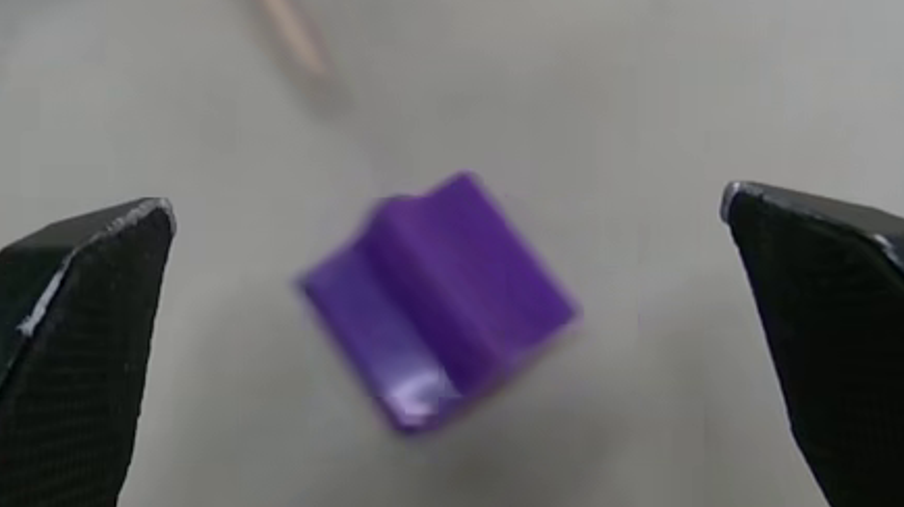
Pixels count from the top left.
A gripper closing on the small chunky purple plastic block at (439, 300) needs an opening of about 3.1 cm.
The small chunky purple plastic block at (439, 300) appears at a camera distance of 11.5 cm.
